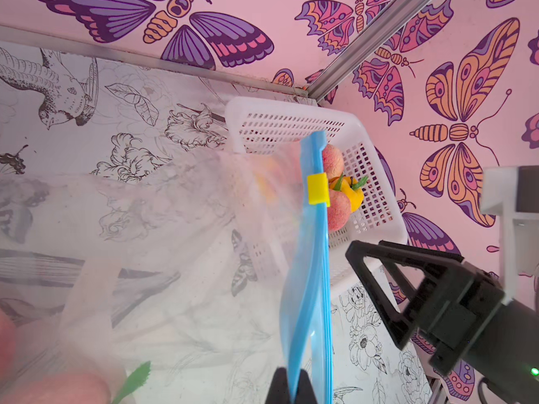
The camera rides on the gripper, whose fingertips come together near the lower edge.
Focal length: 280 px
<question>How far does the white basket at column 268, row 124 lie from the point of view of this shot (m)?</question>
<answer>0.410</answer>
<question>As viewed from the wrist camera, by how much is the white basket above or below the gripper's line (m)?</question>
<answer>up 0.031</answer>
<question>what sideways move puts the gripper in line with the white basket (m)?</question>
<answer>left 0.035</answer>
